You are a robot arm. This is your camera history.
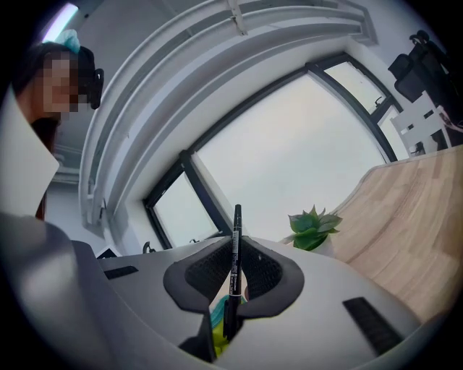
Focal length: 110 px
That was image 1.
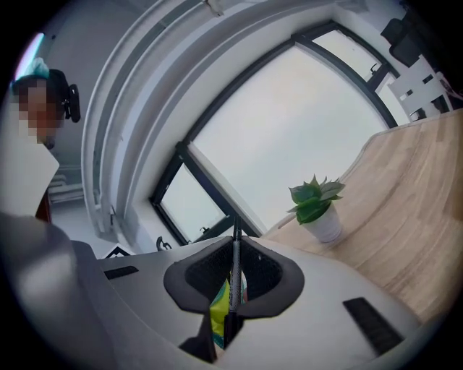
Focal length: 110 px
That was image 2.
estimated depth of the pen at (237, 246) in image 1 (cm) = 11
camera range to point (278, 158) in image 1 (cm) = 87
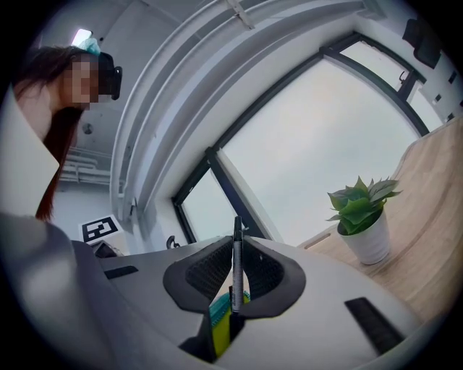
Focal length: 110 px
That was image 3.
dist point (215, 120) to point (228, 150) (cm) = 32
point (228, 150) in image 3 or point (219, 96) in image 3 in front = point (219, 96) in image 3
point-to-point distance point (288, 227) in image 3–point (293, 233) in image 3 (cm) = 6
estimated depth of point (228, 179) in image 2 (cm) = 99
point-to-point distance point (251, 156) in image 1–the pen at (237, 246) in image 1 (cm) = 89
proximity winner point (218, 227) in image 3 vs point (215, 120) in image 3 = point (215, 120) in image 3
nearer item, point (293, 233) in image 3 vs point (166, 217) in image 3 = point (293, 233) in image 3
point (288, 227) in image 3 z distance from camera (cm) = 76
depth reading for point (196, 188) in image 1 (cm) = 95
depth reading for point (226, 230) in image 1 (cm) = 86
